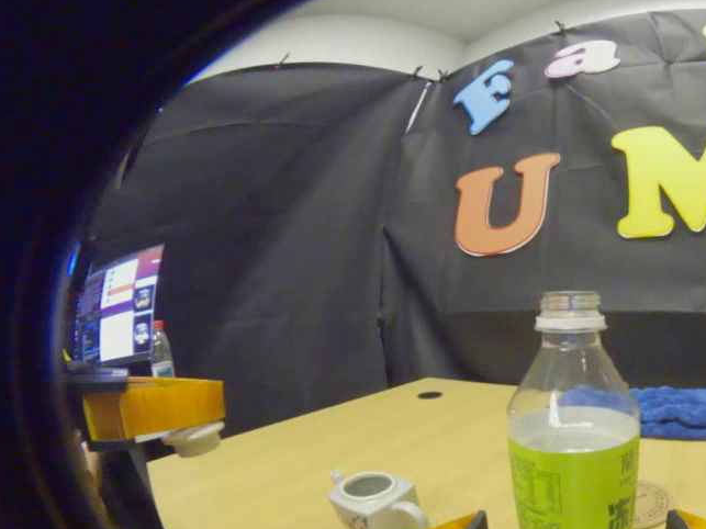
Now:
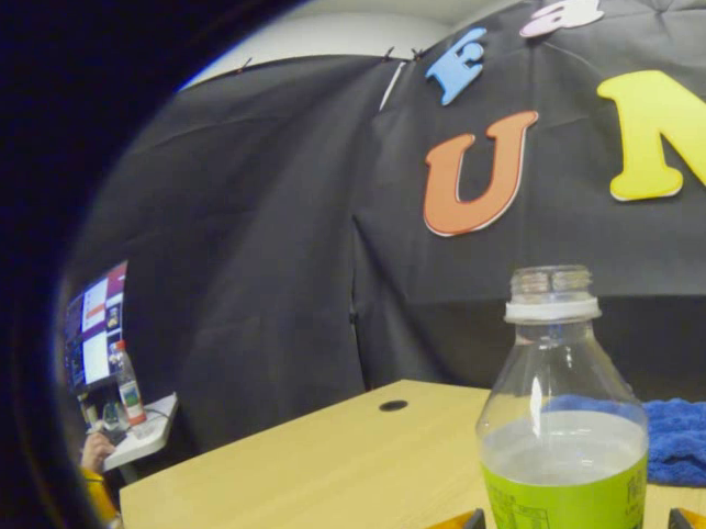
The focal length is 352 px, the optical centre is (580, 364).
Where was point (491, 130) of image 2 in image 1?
[518, 166]
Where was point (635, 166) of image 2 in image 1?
[637, 210]
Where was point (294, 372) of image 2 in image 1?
[322, 367]
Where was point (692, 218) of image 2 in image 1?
[679, 253]
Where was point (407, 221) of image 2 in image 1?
[439, 239]
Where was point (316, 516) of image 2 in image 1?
[393, 462]
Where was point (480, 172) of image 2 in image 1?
[508, 203]
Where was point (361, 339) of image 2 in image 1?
[387, 342]
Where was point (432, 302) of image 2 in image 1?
[460, 311]
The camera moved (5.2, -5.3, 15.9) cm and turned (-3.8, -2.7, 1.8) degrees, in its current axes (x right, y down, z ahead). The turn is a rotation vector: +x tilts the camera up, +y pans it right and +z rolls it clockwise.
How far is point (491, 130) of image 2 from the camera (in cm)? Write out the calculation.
In image 1: (518, 166)
Lens distortion: too large to triangulate
Depth by eye: about 60.7 cm
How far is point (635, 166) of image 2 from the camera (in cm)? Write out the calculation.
In image 1: (637, 210)
Lens distortion: too large to triangulate
Depth by eye: about 47.2 cm
